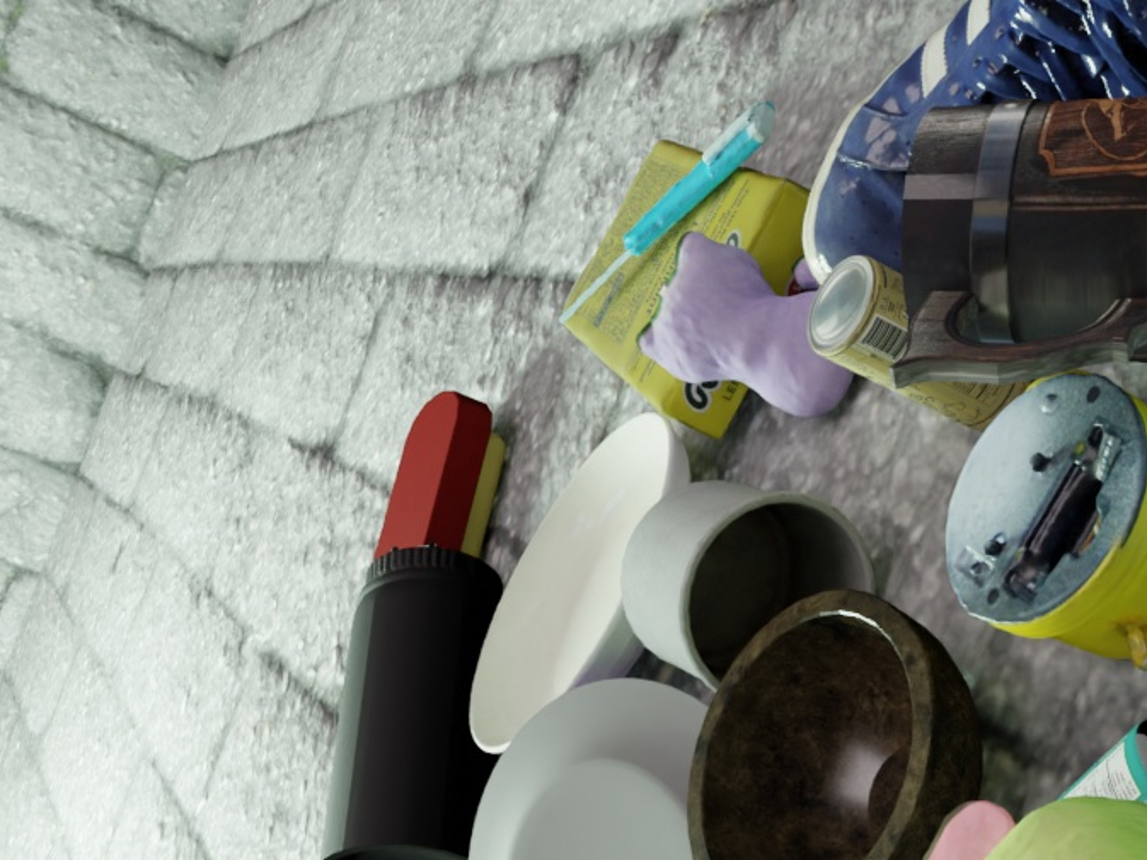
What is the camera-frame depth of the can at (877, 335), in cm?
57.1
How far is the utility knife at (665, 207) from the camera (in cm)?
76.3
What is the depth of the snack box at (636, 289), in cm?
79.0
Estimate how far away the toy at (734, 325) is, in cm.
68.4
